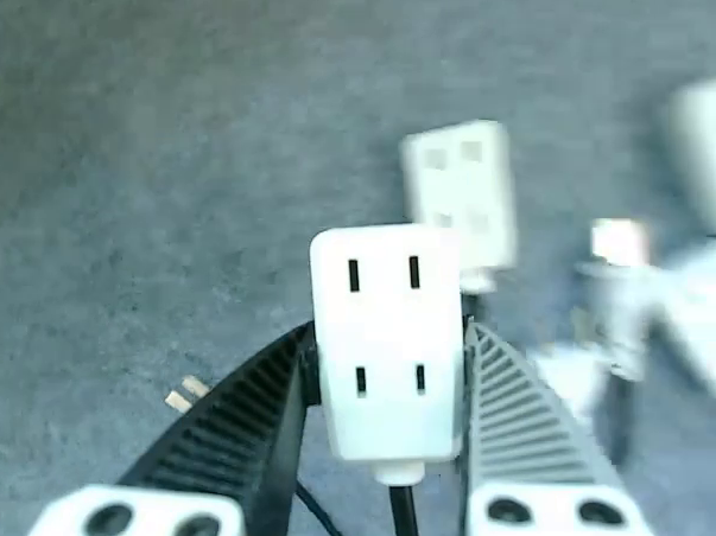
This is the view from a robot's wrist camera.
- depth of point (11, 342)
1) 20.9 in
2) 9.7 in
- 2) 9.7 in
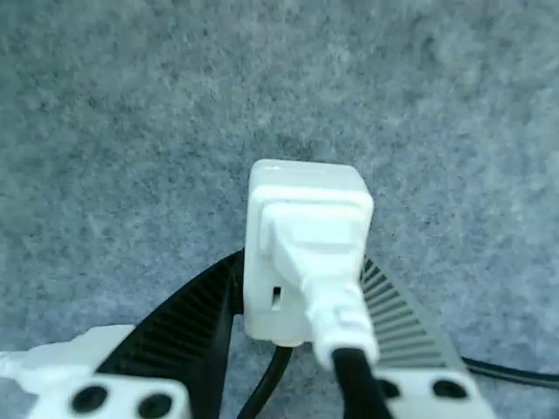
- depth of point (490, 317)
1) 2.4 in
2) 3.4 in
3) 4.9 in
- 3) 4.9 in
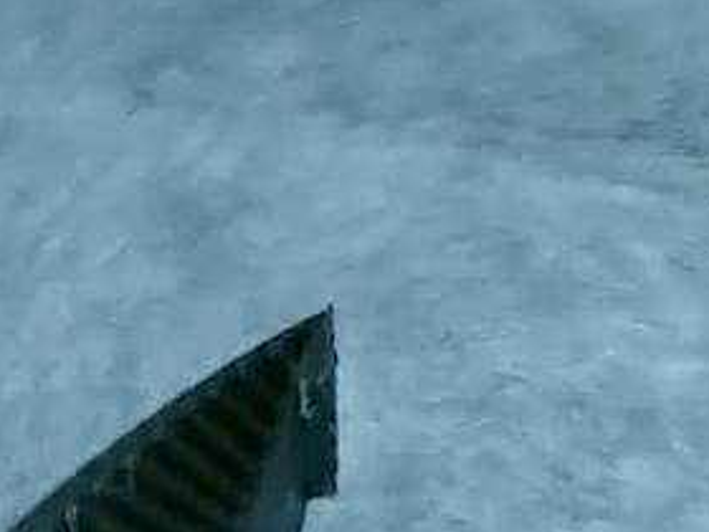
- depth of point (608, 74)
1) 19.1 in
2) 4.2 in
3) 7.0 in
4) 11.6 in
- 3) 7.0 in
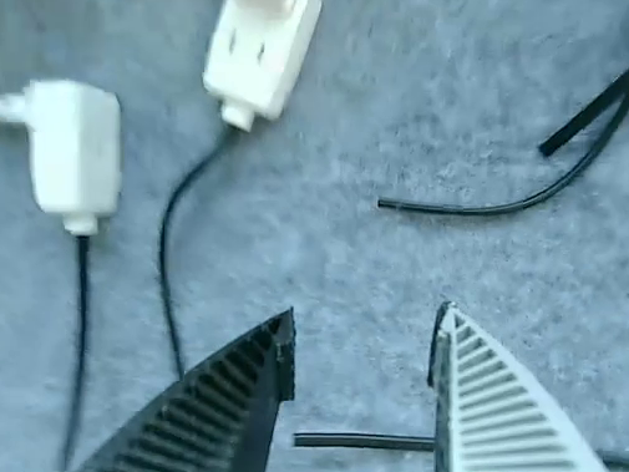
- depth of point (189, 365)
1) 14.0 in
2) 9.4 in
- 2) 9.4 in
